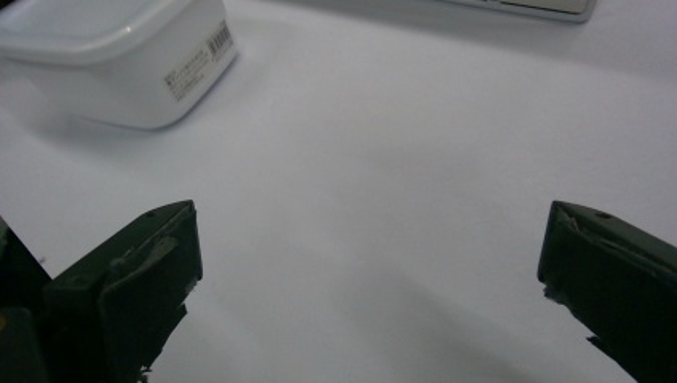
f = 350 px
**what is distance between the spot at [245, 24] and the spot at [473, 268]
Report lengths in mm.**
264 mm

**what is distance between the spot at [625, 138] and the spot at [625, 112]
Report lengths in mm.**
18 mm

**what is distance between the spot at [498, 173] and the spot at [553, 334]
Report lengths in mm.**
74 mm

